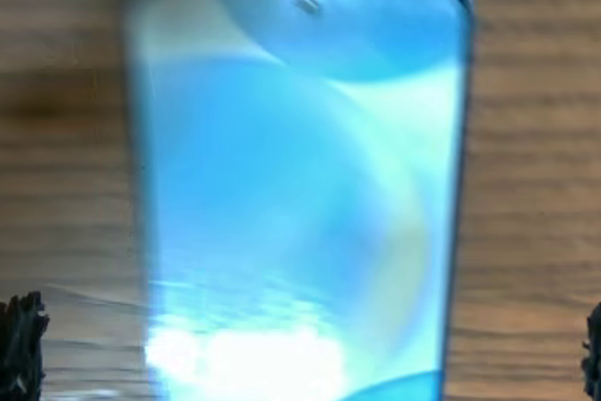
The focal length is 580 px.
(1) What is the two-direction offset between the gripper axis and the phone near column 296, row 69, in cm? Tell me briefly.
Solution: About 0.4 cm to the left and 3.0 cm up.
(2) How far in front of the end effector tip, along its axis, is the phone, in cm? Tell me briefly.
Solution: About 4.7 cm.
